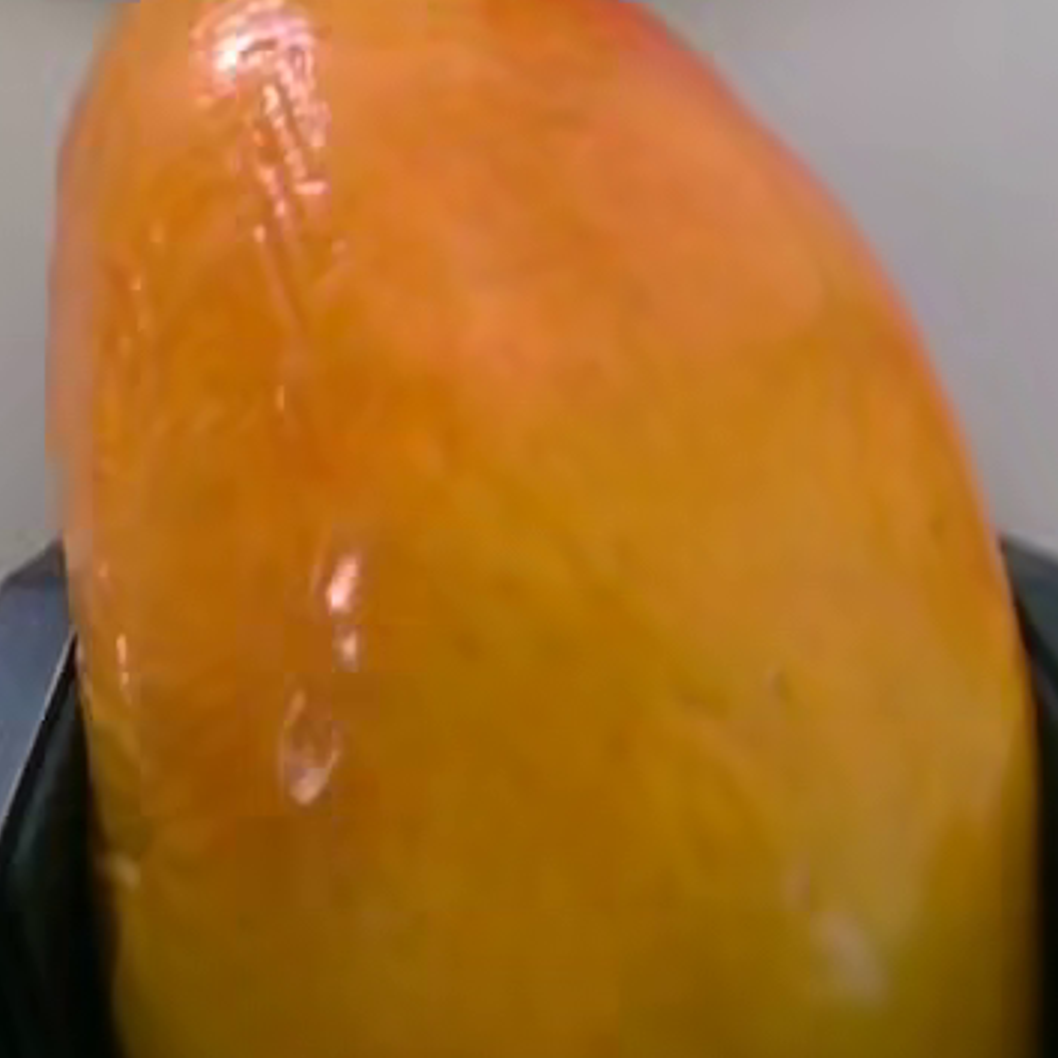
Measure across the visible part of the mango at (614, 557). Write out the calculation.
Physical span: about 5.2 cm
Edge pixels: (67, 557), (996, 557)
Apparent span = 996 - 67 = 929 px
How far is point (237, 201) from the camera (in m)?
0.06
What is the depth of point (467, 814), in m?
0.06
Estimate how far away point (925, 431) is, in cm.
6.5
